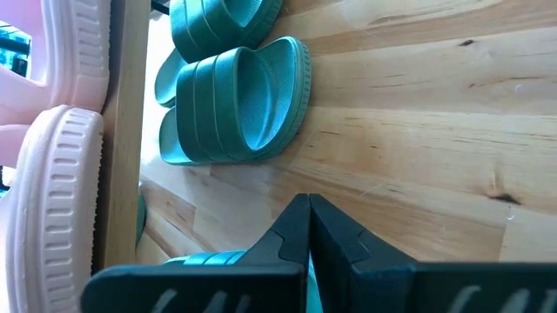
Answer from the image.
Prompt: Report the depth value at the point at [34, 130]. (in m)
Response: 0.089 meters

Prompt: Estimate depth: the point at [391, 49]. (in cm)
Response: 19.6 centimeters

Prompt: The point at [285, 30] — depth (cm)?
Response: 27.4 centimeters

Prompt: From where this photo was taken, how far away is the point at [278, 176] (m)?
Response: 0.260 meters

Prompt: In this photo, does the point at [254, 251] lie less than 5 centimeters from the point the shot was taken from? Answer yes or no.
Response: no

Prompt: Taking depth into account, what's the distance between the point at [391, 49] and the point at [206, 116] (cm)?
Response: 15.7 centimeters

